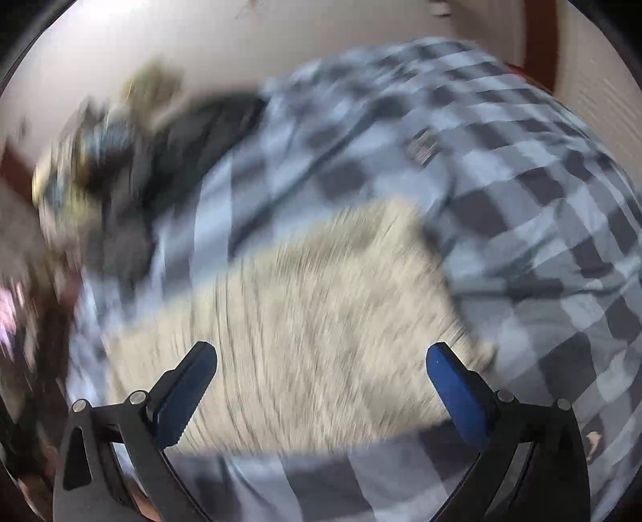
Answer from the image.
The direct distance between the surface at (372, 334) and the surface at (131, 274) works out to 44 cm.
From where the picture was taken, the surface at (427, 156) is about 32 cm away.
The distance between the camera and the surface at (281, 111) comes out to 49 cm.
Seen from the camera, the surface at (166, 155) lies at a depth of 41 cm.
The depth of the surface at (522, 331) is 19 cm.
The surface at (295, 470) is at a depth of 19 cm.
